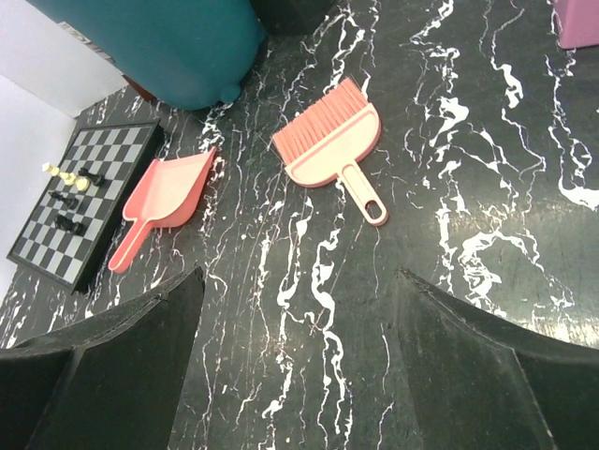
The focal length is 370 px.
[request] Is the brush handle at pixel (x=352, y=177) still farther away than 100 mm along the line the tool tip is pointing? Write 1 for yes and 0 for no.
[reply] 1
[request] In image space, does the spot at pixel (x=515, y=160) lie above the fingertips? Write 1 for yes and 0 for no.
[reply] 1.
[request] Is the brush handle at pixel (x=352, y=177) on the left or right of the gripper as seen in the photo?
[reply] Right.
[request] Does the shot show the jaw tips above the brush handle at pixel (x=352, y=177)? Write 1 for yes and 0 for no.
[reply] 0.
